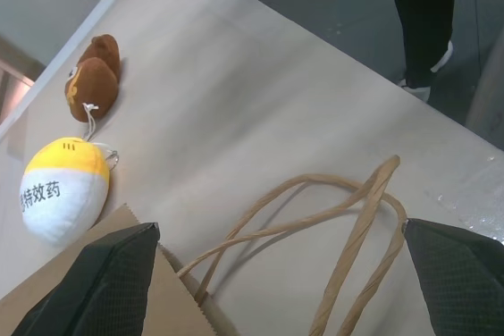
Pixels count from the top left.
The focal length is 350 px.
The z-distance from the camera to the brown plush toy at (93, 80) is 34.3 cm.
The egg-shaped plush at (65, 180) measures 6.2 cm across.
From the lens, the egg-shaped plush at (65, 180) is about 25.5 cm away.
